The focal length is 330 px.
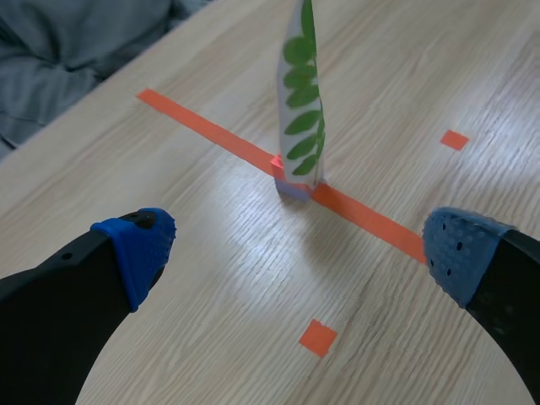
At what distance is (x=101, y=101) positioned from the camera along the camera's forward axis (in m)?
0.376

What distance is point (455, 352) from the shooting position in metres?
0.211

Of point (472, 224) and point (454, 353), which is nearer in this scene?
point (472, 224)

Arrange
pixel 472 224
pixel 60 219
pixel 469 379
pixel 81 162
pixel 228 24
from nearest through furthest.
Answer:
pixel 472 224 < pixel 469 379 < pixel 60 219 < pixel 81 162 < pixel 228 24

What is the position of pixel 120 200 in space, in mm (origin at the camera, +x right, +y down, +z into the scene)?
(-141, -8, 307)

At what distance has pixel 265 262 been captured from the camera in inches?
10.18

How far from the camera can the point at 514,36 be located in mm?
330

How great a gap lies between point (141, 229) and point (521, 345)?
10.2cm

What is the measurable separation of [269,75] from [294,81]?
198 millimetres

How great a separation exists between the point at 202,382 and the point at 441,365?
0.157 m

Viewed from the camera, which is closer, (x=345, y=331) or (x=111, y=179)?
(x=345, y=331)

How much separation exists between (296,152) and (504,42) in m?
0.277

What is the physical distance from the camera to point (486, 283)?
8.5 centimetres

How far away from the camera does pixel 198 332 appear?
0.241 meters

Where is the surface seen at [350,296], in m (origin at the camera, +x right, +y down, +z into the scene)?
(0.056, 0.063, 0.237)

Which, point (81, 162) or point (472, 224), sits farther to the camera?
point (81, 162)

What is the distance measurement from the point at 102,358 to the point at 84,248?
0.678ft

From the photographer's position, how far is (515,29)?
335 millimetres

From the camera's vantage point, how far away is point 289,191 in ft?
0.913

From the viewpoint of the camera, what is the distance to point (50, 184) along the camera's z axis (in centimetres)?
32.9

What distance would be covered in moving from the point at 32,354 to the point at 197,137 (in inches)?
11.19

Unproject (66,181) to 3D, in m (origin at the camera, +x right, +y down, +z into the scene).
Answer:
(-0.205, -0.027, 0.327)

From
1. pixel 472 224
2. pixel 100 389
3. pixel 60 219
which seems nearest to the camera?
pixel 472 224
